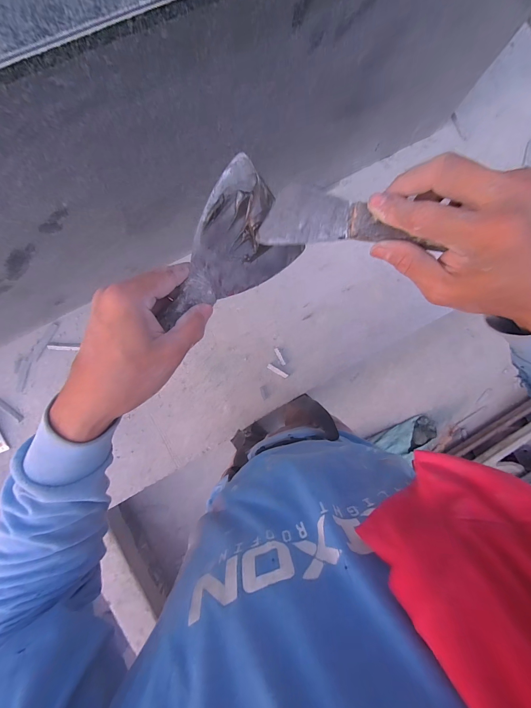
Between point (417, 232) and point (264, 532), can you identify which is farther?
point (264, 532)

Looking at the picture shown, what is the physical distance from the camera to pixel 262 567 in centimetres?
20.9

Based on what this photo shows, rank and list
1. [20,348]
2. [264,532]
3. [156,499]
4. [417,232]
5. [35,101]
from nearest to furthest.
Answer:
[417,232] → [264,532] → [35,101] → [20,348] → [156,499]

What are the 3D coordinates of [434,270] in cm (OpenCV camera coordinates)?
(12.1, -6.0, 20.5)

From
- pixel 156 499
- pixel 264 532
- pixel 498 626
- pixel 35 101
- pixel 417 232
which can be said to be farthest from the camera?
pixel 156 499

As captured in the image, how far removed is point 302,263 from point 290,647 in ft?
2.127

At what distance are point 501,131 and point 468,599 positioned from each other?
110.5 cm

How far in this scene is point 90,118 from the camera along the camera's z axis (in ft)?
1.003

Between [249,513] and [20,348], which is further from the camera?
[20,348]

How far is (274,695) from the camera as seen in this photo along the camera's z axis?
14.1 centimetres

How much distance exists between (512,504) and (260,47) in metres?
0.487

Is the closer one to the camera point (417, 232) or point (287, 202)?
point (417, 232)

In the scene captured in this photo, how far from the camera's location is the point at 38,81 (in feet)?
0.838

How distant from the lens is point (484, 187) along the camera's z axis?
0.556 ft

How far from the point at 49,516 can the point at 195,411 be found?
442 mm

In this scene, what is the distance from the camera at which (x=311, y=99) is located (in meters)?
0.441

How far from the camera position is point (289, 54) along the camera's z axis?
1.142ft

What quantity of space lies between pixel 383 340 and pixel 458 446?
121.3 centimetres

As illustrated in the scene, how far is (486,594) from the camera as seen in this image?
0.466 ft

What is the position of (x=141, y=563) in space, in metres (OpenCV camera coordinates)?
(-0.532, 0.896, 1.228)

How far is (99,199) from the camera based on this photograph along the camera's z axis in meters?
0.409

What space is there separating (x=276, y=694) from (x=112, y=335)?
215 millimetres

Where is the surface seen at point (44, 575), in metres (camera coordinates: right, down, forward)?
(-0.175, 0.175, 0.227)
